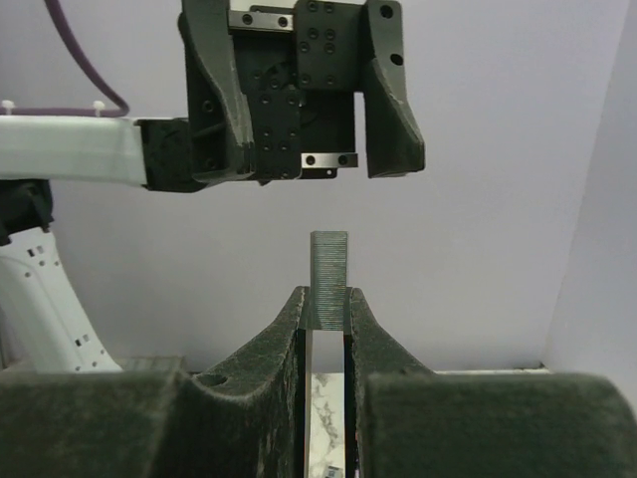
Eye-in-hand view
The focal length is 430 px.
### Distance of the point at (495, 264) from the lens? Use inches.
32.3 in

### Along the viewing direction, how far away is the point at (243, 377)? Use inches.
2.9 in

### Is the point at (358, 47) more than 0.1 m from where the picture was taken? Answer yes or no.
yes

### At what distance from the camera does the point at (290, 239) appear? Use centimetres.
75.8 cm

